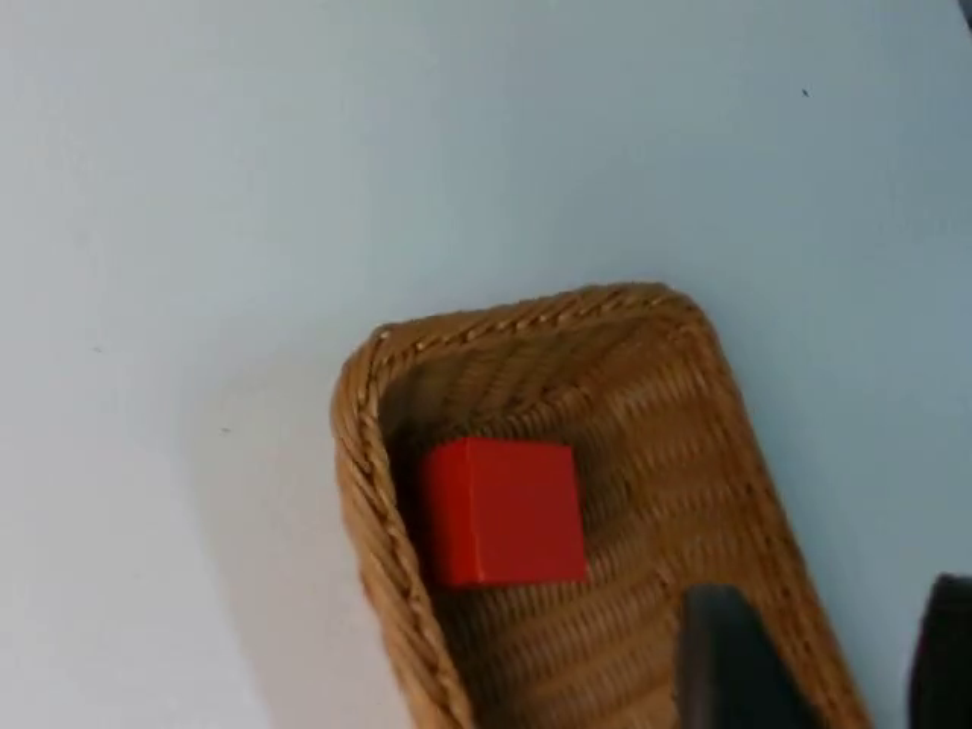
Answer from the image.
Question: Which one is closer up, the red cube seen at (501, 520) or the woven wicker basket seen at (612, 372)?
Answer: red cube

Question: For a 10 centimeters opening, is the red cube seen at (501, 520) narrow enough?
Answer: Yes.

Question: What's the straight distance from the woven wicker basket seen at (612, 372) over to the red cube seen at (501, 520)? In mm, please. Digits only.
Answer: 114

